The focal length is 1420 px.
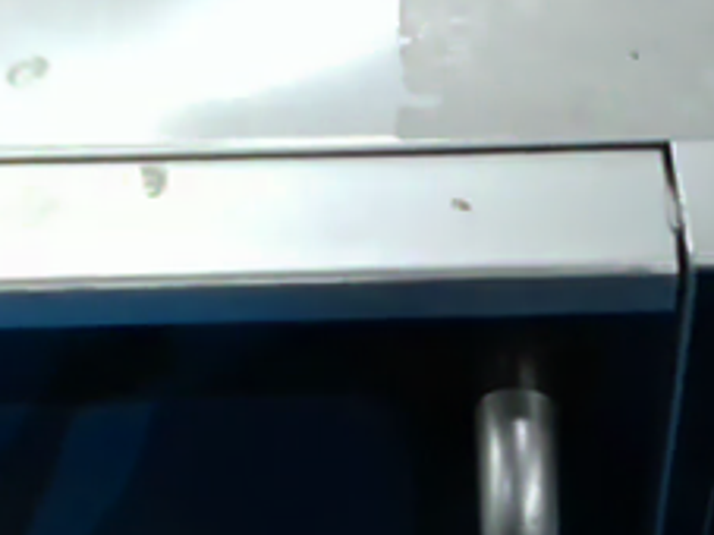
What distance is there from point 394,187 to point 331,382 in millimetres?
35

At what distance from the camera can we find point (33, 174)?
0.728ft

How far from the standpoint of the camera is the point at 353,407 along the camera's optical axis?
0.234m

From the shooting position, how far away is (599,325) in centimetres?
21.0

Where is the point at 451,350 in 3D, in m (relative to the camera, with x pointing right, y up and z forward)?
(0.014, -0.013, 0.219)

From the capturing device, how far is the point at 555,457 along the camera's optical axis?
0.227 m

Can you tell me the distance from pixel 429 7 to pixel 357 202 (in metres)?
0.042

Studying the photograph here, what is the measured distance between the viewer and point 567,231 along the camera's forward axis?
207 mm

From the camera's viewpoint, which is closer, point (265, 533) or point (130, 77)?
point (130, 77)

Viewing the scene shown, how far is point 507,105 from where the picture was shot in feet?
0.729

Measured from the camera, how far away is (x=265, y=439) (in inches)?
9.58

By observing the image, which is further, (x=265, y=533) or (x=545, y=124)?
(x=265, y=533)

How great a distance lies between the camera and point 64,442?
0.815 feet

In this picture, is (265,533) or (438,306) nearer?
(438,306)

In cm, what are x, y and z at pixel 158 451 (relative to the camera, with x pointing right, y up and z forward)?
(-3.4, -3.2, 25.0)

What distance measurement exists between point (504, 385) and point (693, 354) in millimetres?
31

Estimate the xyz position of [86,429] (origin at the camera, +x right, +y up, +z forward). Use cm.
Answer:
(-4.5, -2.8, 24.5)

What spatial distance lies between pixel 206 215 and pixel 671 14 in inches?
3.24

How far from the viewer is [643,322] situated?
0.685 feet

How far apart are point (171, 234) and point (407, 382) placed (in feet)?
0.145

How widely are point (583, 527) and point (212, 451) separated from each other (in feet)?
0.223
